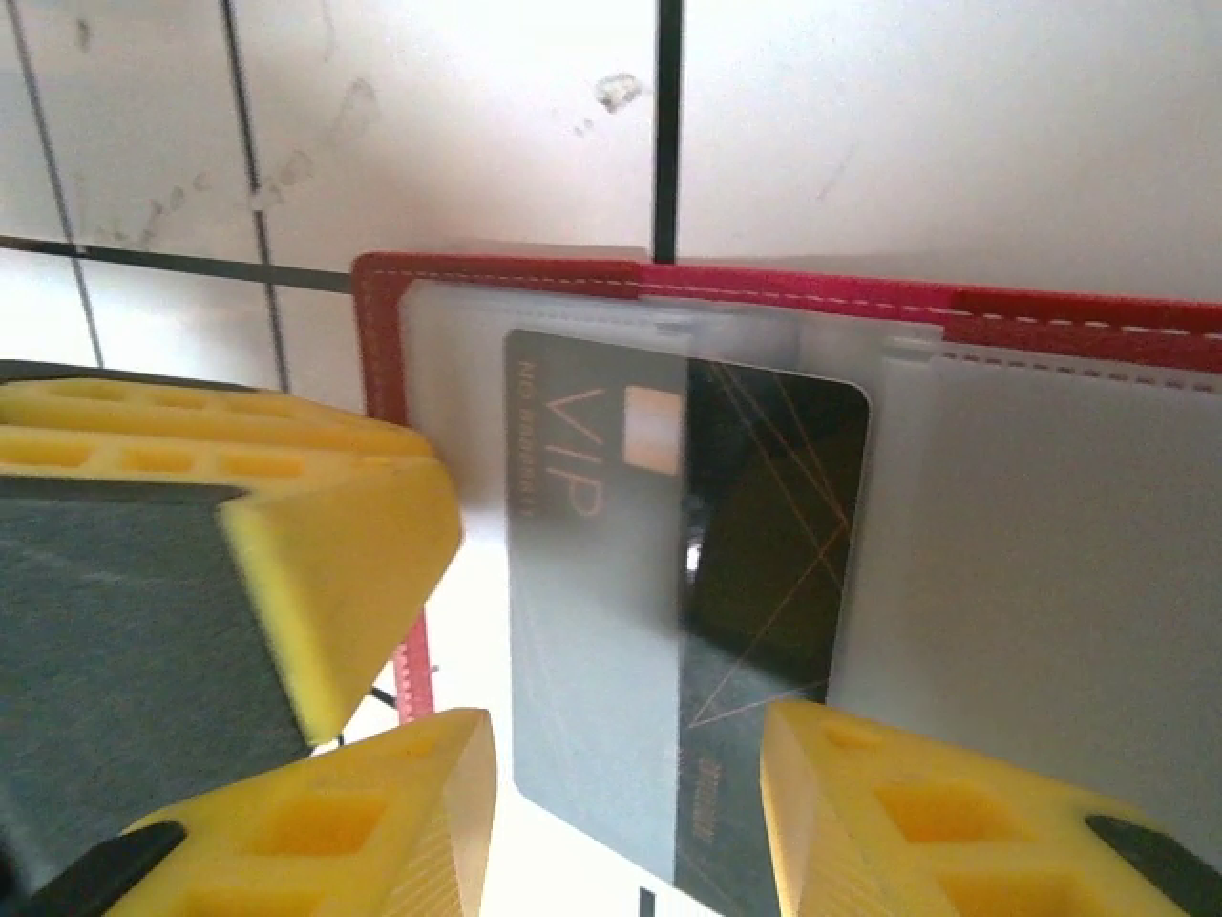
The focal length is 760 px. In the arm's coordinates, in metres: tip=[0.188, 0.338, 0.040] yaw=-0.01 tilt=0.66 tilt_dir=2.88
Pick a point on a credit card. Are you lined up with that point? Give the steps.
Credit card: pixel (631, 575)
Where the gripper would land if lowered straight down: (708, 672)
Offset right in the image ≈ -0.013 m
Offset up in the image ≈ 0.012 m
Image right, in the arm's axes = (cos(yaw), sin(yaw)) = (cos(-0.01), sin(-0.01)) = (1.000, -0.010)
Image up, in the arm's axes = (-sin(yaw), cos(yaw)) = (0.010, 1.000)
Move = offset right * image right + offset up * image up = -0.013 * (1.000, -0.010) + 0.012 * (0.010, 1.000) = (-0.013, 0.012) m
New position = tip + move = (0.188, 0.338) + (-0.013, 0.012) = (0.175, 0.350) m
Distance to move = sqrt((-0.013)^2 + 0.012^2) = 0.018 m
Lined up (within 0.02 m)? 0.018 < 0.02, so yes
